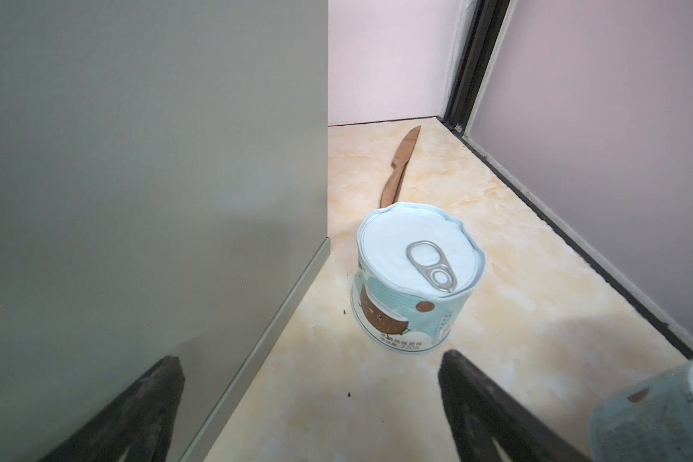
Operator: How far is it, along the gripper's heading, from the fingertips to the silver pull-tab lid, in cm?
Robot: 6.0
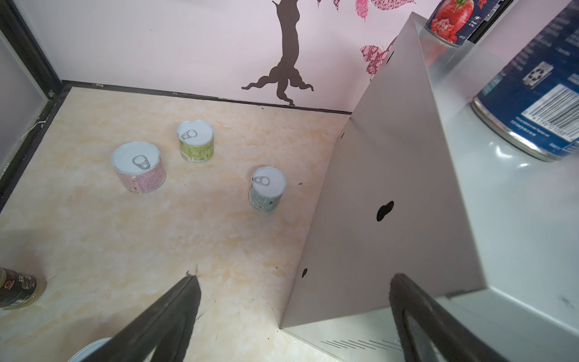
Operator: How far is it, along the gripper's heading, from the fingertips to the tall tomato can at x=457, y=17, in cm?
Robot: 32.8
